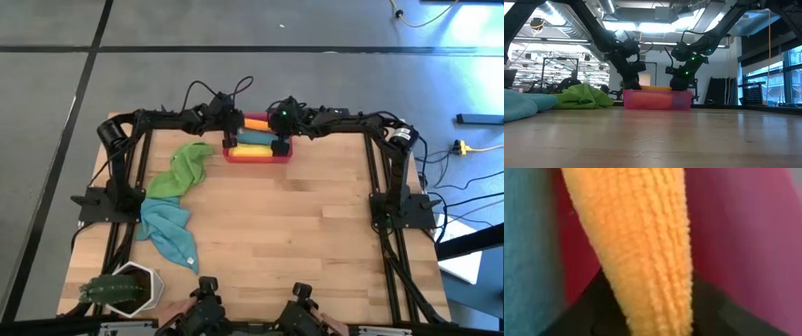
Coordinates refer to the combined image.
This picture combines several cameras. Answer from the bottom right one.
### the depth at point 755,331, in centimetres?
6.8 centimetres

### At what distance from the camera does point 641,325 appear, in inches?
2.8 inches

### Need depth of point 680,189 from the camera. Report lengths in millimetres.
75 millimetres

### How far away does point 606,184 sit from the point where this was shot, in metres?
0.071 metres

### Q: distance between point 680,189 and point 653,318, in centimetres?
2.6 centimetres

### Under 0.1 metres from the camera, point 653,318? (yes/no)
Yes

